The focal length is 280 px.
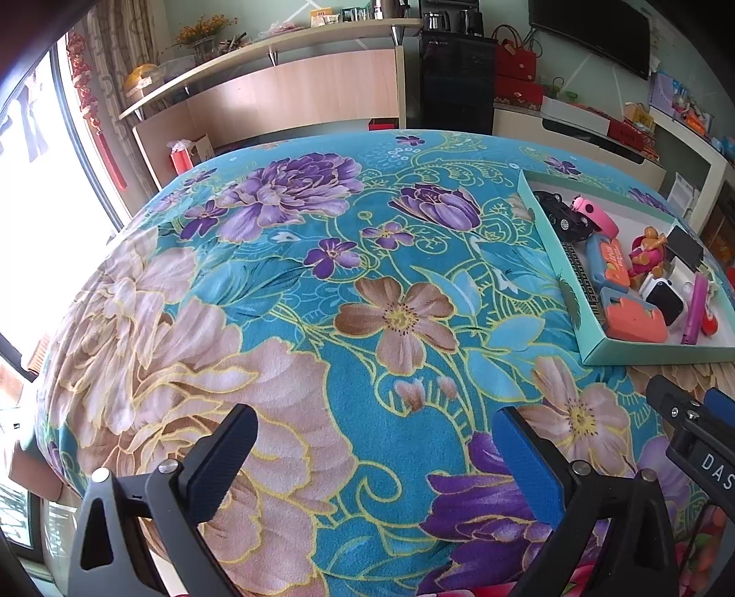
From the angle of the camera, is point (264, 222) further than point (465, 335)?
Yes

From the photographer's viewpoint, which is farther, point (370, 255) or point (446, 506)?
point (370, 255)

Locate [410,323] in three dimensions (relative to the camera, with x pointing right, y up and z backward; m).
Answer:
(0.024, 0.000, -0.175)

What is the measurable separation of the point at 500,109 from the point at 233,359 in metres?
1.426

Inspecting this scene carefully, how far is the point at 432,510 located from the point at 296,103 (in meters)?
1.627

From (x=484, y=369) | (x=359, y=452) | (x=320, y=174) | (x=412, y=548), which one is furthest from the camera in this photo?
(x=320, y=174)

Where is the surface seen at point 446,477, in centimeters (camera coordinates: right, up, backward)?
(3.6, -7.4, -11.9)

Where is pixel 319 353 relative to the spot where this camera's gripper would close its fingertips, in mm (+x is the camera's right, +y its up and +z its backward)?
(-31, 17, -34)

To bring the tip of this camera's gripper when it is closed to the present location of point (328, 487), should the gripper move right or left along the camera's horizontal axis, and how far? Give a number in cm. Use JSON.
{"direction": "left", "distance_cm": 2.2}

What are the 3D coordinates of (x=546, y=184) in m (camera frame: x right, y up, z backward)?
(0.203, 0.163, -0.256)

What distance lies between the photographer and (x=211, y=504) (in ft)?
0.206

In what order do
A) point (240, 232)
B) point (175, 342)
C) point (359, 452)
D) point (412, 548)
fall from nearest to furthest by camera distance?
point (412, 548) → point (359, 452) → point (175, 342) → point (240, 232)

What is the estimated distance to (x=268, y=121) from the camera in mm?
1169

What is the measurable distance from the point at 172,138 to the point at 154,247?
1.387 meters

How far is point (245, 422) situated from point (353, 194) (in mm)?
254

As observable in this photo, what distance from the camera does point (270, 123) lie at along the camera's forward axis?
46.50 inches

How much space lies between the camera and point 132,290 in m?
0.221

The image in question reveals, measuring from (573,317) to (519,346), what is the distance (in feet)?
0.172

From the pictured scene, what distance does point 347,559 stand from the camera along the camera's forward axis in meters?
0.098

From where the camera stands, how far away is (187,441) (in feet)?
0.447

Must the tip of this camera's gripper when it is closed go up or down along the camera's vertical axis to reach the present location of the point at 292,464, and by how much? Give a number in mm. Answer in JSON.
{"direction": "down", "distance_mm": 37}

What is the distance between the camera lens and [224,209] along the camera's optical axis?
11.38 inches

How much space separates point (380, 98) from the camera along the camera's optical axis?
1.069 meters

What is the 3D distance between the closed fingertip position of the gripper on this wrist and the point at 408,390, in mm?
26

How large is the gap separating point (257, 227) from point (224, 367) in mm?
159

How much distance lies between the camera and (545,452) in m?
0.070

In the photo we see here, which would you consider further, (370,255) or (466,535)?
(370,255)
